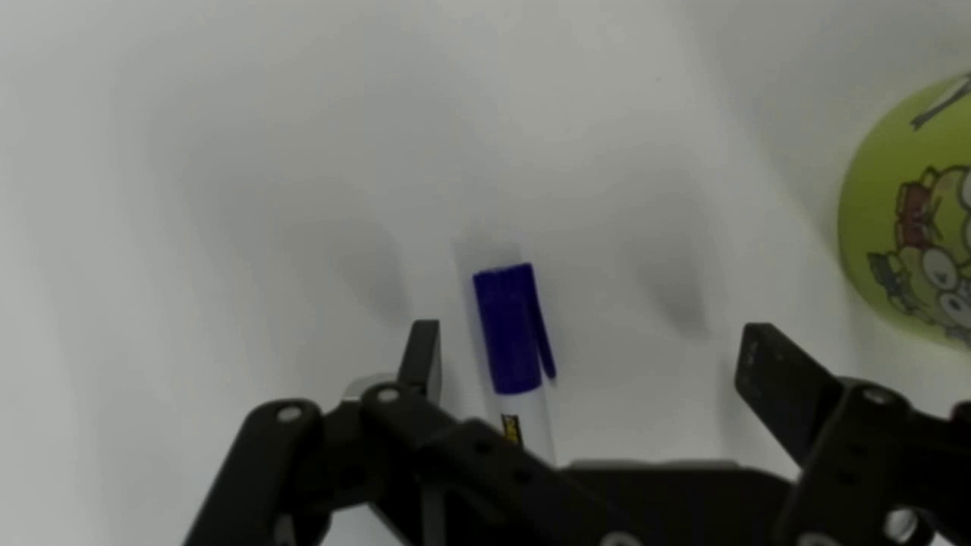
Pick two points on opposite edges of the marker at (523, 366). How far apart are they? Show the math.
Real size ~ 2.1 cm
Edges: (490, 372), (553, 361)
Size in pixels = sqrt((553 - 490)**2 + (372 - 361)**2) = 64 px
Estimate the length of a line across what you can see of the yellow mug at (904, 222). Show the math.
Real size ~ 6.7 cm
Edges: (904, 100), (904, 327)
Size in pixels = 327 - 100 = 227 px
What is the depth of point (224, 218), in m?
0.178
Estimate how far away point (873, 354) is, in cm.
17.8
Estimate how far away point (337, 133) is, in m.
0.174
